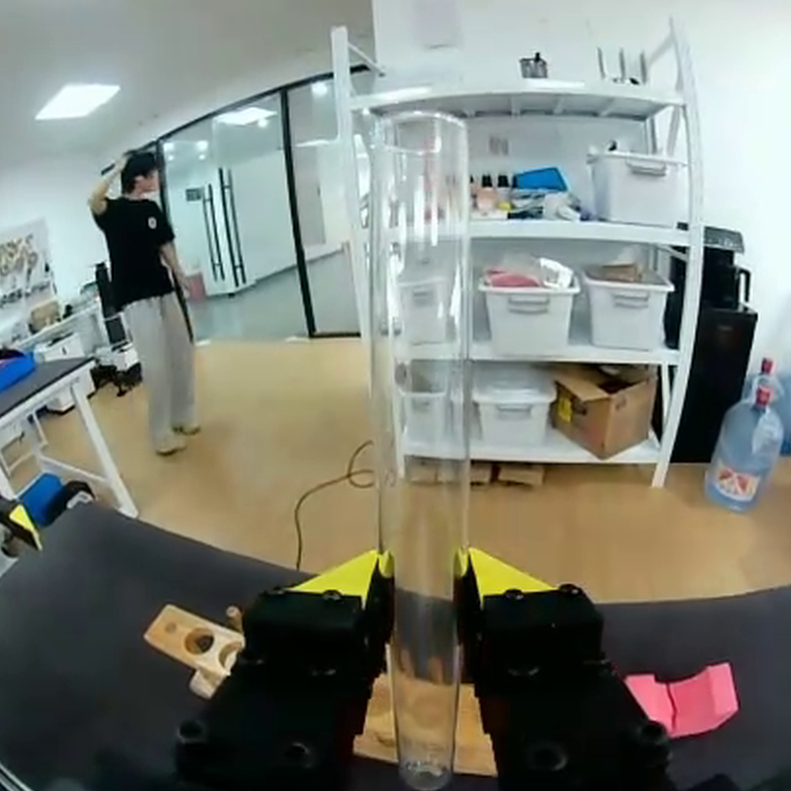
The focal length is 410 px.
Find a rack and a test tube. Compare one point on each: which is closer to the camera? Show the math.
Rack: pixel (532, 100), depth ≈ 113.0 cm
Test tube: pixel (418, 155), depth ≈ 7.8 cm
Comparison: 7.8 < 113.0
Answer: test tube
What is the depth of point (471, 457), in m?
1.600
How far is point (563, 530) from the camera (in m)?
1.374
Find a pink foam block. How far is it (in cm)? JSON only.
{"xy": [706, 702], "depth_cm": 17.6}
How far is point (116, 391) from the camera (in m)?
2.909
